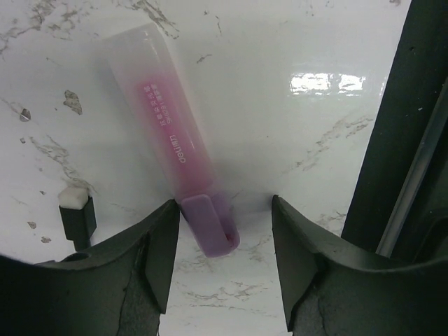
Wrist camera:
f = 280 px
jaw tip to the pink marker located at (171, 140) distance - 5 centimetres.
